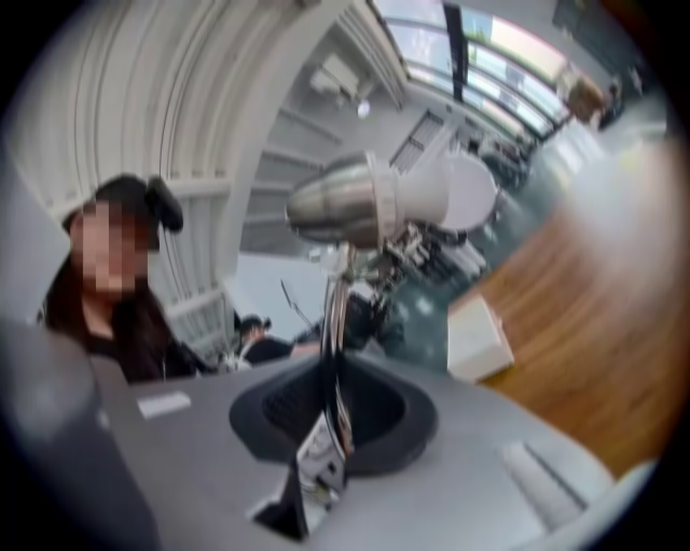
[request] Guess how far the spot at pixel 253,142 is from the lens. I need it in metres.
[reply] 1.09
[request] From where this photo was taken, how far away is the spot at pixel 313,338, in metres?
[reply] 2.45
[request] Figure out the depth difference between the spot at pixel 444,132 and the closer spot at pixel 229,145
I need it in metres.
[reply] 2.82
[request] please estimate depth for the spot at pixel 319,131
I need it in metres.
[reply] 4.90
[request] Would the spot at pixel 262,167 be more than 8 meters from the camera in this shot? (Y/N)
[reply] N
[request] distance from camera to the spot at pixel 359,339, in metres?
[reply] 2.42
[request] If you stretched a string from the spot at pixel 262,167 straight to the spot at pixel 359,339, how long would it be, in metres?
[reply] 5.85
